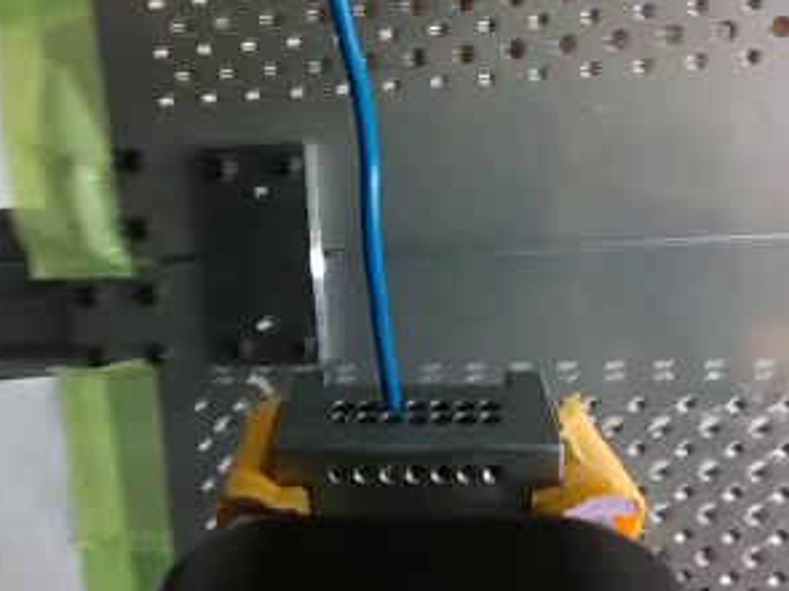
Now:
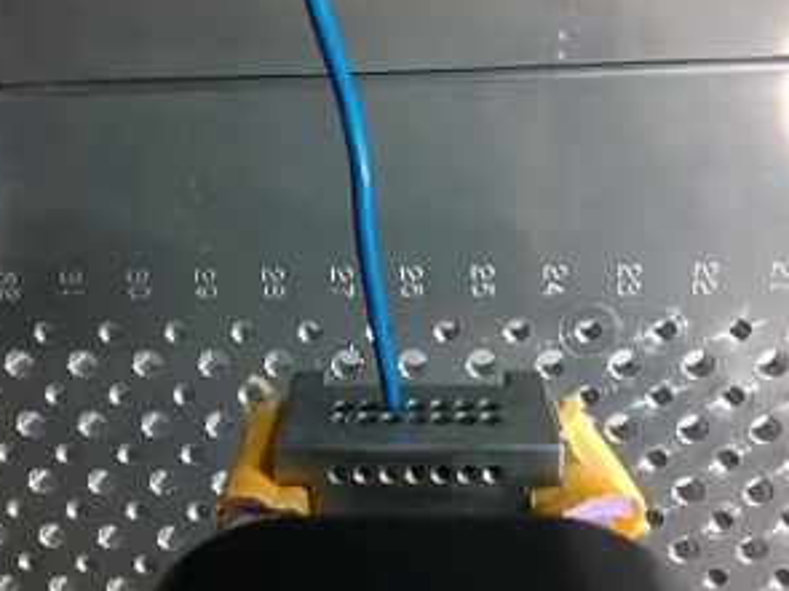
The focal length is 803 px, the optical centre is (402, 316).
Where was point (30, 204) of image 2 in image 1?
[362, 324]
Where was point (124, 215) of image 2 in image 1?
[417, 331]
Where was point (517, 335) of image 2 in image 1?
[657, 409]
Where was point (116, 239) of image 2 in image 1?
[411, 345]
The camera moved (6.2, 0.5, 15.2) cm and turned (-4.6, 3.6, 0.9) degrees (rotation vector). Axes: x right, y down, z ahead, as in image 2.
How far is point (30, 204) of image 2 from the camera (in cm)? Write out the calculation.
In image 1: (362, 324)
Lens distortion: small
With the camera's turn undone = (362, 324) rotated by (4.6, -3.6, -0.9) degrees = (311, 260)
Disparity in x = 311 - 30 = 281 px
Pixels from centre = 311 - 402 = -91 px
Depth = (focal length * move right - pixels from centre * move ahead) / disparity = (803 * 6.2 - (-91) * 15.2) / 281 = (4978.6 - (-1383.2)) / 281 = 6361.8 / 281 = 22.6 cm
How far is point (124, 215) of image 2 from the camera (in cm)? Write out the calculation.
In image 1: (417, 331)
Lens distortion: small
With the camera's turn undone = (417, 331) rotated by (4.6, -3.6, -0.9) degrees = (366, 267)
Disparity in x = 366 - 124 = 242 px
Pixels from centre = 366 - 402 = -36 px
Depth = (focal length * move right - pixels from centre * move ahead) / disparity = (803 * 6.2 - (-36) * 15.2) / 242 = (4978.6 - (-547.2)) / 242 = 5525.8 / 242 = 22.8 cm
